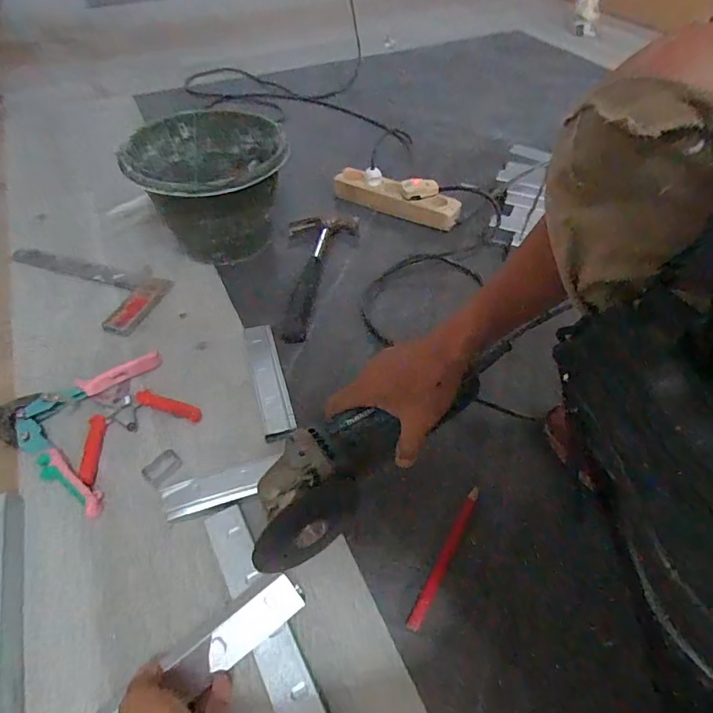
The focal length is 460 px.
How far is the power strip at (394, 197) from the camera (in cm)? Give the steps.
Edge pixels: (333, 178), (459, 217)
Actual size across the view: about 24.7 cm
Size in pixels = sqrt((459 - 333)^2 + (217 - 178)^2) = 132 px
Depth = focal length * actual size / size in pixels = 460 * 24.7 / 132 = 86.1 cm
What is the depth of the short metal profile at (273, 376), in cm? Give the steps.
Edge pixels: (256, 326), (281, 436)
Actual size across the view: about 14.8 cm
Size in pixels = sqrt((281 - 256)^2 + (436 - 326)^2) = 113 px
Depth = focal length * actual size / size in pixels = 460 * 14.8 / 113 = 60.2 cm
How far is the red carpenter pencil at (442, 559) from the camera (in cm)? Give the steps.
Edge pixels: (475, 487), (411, 631)
Actual size across the view: about 16.3 cm
Size in pixels = sqrt((475 - 411)^2 + (631 - 487)^2) = 158 px
Depth = focal length * actual size / size in pixels = 460 * 16.3 / 158 = 47.5 cm
